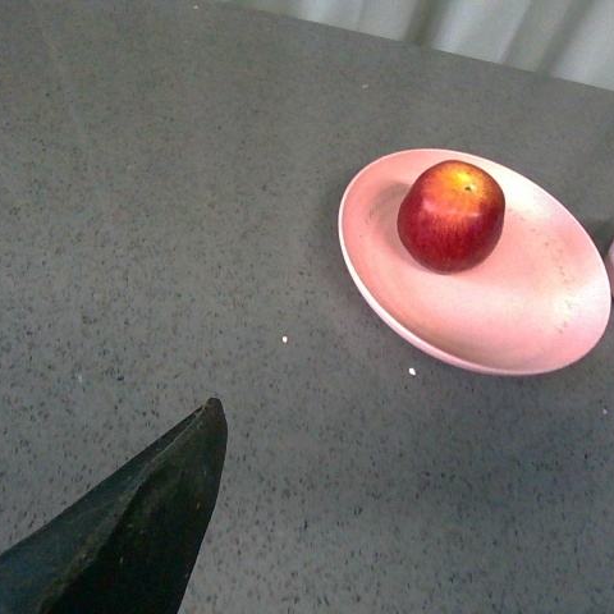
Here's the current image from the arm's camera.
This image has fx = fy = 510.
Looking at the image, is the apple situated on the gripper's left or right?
right
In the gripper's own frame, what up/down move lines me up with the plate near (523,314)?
125 millimetres down
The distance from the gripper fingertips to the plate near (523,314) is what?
about 305 millimetres
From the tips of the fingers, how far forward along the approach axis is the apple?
about 254 millimetres
